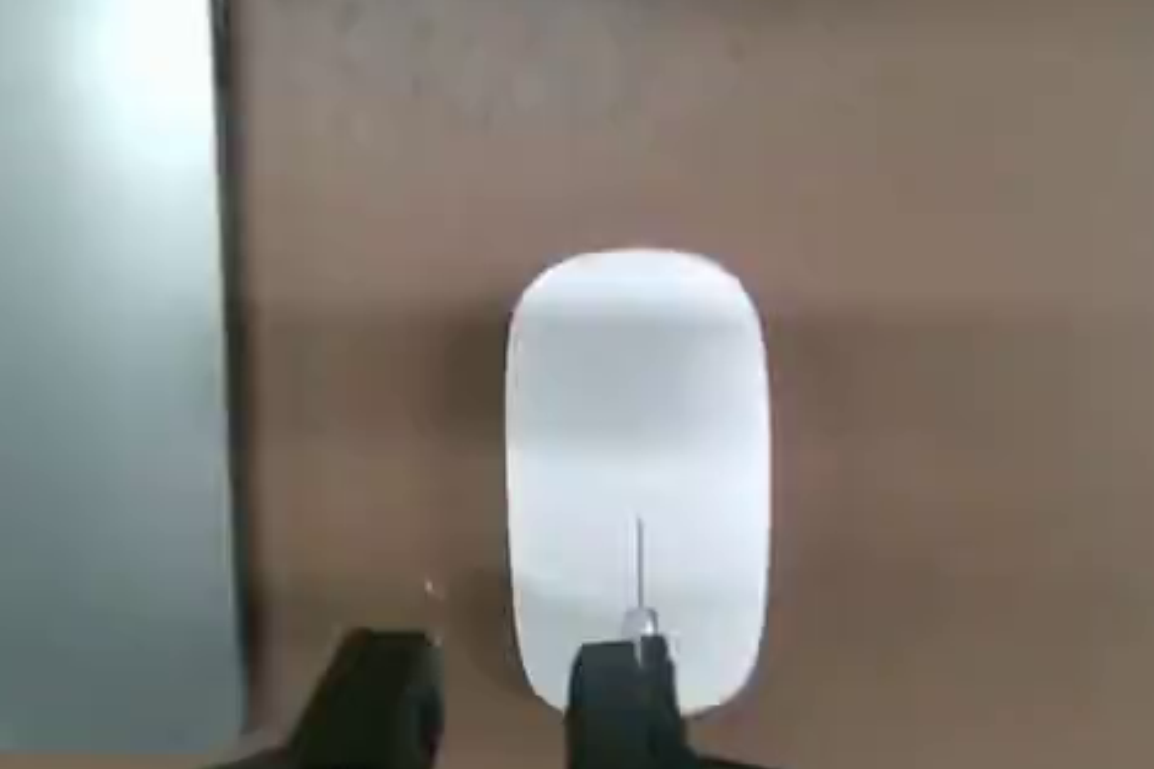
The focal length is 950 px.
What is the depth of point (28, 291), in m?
0.211
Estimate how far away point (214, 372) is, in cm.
21.5
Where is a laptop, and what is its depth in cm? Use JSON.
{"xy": [8, 499], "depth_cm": 21.9}
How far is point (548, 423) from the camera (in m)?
0.216
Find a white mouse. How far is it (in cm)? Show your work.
Position in the image: (637, 347)
Edge pixels: (507, 481), (769, 481)
Span in pixels = 769 - 507 = 262 px
True span ≈ 6.1 cm
Distance from the camera = focal length · true span / span in pixels = 950 · 6.1 / 262 = 22.1 cm
